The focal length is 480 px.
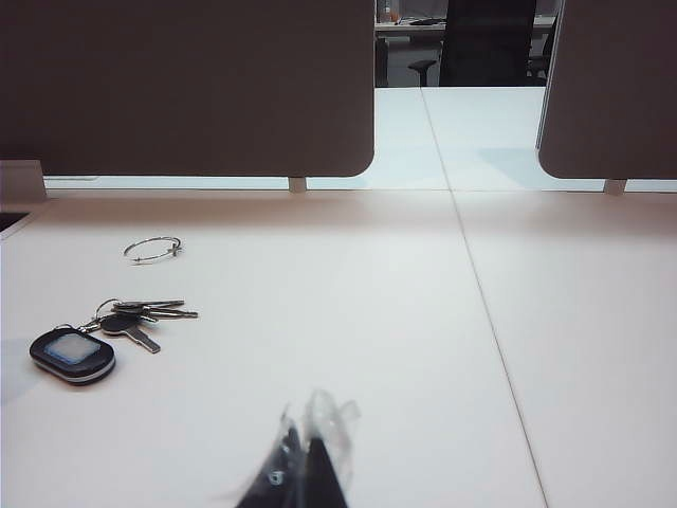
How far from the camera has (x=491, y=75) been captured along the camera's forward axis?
108.38 inches

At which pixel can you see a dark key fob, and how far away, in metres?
(73, 355), 0.337 metres

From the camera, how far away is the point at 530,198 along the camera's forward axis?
0.594 meters

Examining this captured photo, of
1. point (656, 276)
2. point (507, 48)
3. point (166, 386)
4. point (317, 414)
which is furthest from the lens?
point (507, 48)

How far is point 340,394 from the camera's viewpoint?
0.315 m

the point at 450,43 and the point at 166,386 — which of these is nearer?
the point at 166,386

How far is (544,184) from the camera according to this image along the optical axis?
24.88 inches

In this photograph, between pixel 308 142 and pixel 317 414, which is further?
pixel 308 142

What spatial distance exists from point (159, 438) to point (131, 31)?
0.442 m

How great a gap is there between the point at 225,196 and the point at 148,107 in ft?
0.446

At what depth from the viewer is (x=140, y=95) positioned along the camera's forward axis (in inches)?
22.10

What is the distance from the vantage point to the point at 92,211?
0.594 metres

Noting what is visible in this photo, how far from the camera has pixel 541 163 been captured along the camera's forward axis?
1.917 ft

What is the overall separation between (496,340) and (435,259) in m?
0.125

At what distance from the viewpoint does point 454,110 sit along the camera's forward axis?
39.67 inches

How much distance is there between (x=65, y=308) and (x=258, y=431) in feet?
0.755

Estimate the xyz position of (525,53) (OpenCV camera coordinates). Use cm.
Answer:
(97.5, -110.9, 265.2)

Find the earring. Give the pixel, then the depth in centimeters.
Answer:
(153, 249), 50.0 centimeters

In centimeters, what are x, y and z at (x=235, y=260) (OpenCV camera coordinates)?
(-11.1, 0.6, 47.5)
